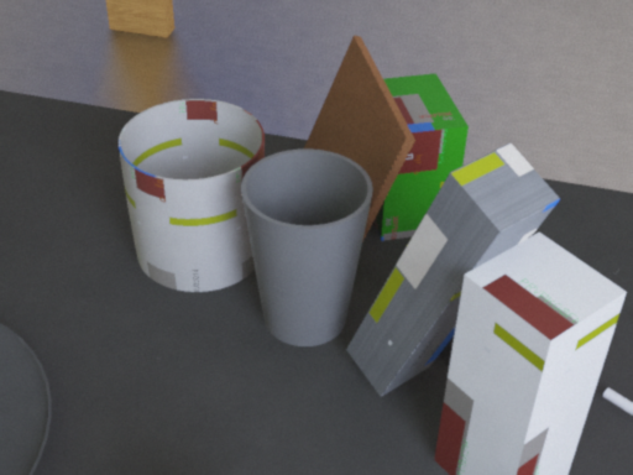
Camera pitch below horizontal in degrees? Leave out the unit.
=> 40
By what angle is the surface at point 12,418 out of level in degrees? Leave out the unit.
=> 14
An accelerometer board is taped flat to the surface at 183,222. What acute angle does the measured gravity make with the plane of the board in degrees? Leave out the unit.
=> 1
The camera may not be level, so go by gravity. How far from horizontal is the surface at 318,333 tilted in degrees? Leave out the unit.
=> 84
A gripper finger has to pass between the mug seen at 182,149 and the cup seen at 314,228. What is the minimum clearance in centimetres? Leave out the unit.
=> 1.7
